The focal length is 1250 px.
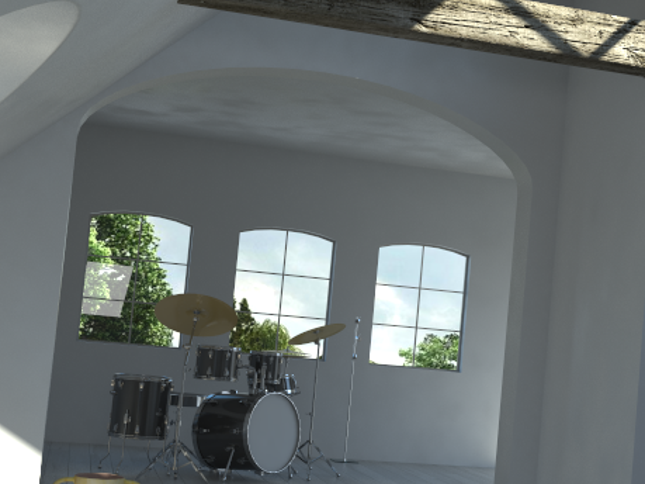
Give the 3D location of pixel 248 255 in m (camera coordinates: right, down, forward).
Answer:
(-0.71, 0.13, 12.21)

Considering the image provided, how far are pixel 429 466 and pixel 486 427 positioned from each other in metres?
0.80

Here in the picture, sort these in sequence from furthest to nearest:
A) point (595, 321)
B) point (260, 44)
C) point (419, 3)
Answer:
point (260, 44) > point (595, 321) > point (419, 3)

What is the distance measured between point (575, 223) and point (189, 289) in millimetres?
5716

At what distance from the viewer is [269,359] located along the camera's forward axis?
10080 mm

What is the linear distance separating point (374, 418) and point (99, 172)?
3.52 meters

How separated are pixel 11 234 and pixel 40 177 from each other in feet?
1.07

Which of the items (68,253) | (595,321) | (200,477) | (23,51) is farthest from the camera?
(68,253)

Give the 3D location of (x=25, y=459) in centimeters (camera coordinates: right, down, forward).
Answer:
(-152, 113, 662)

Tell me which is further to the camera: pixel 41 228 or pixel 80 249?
pixel 80 249

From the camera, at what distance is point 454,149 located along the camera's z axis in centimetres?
1123

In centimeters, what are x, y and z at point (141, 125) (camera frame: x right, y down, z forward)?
(-165, -106, 1168)

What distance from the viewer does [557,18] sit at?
19.6ft

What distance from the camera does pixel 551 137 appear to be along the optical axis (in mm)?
7272

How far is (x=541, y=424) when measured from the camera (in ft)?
23.4

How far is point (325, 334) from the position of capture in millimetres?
10533

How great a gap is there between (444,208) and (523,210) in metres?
5.15

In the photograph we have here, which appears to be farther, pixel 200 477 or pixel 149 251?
pixel 149 251

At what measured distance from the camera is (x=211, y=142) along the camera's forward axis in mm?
12106

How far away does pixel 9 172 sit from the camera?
6692 mm

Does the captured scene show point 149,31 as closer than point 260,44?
Yes

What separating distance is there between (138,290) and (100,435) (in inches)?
54.6

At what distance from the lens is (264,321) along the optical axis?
12197 millimetres
